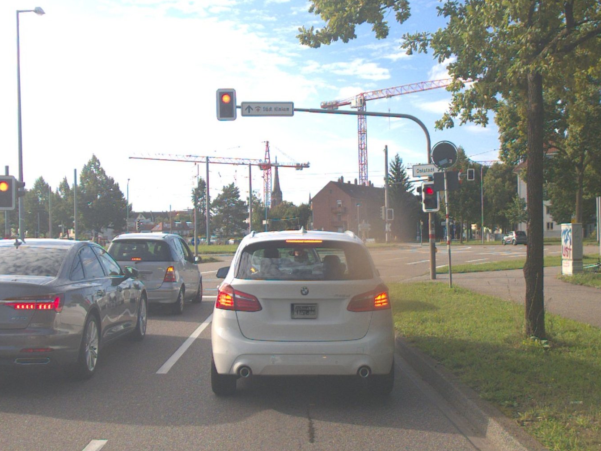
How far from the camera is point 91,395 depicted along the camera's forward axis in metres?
6.93

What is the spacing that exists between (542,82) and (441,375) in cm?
379

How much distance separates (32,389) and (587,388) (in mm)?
5167

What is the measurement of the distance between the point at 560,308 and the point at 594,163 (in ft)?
75.8

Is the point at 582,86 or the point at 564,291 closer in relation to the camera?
the point at 582,86

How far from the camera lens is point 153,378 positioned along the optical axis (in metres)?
7.81

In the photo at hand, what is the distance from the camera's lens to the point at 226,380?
257 inches

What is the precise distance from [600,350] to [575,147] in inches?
955

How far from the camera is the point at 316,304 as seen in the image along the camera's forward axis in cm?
650

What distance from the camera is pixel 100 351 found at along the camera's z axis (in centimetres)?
806

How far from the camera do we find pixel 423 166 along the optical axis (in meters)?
24.5

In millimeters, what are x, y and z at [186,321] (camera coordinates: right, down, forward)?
(-2083, 1676, 13191)

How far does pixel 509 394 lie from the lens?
20.0ft

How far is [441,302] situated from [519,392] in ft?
26.1

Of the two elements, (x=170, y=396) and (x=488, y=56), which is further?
(x=488, y=56)

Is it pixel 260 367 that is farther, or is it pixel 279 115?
pixel 279 115

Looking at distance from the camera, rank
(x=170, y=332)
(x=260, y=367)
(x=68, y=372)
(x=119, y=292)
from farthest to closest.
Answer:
(x=170, y=332) → (x=119, y=292) → (x=68, y=372) → (x=260, y=367)

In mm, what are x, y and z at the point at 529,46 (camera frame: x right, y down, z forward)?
(2348, -1743, 7440)

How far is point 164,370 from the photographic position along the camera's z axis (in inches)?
327

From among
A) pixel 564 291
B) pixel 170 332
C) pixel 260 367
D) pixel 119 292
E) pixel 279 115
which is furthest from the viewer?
pixel 279 115

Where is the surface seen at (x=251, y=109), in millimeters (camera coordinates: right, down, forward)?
(-1616, -3679, 24127)

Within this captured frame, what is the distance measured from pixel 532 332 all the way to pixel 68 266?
17.9ft

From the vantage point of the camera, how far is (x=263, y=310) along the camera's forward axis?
6542mm
